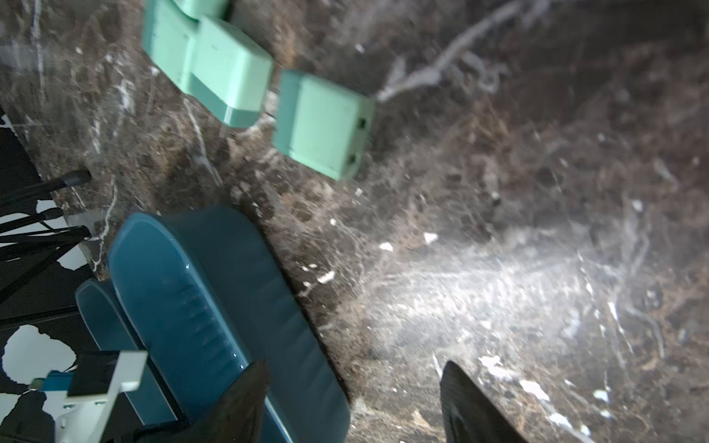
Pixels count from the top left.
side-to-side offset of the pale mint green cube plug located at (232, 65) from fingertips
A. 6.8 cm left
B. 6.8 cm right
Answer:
A
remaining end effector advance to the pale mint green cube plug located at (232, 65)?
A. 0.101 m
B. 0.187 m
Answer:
A
